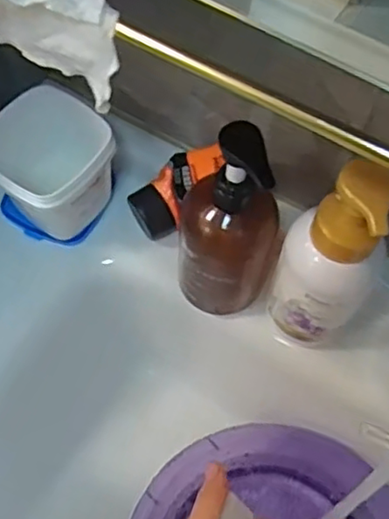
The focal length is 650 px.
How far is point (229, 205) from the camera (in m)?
0.458
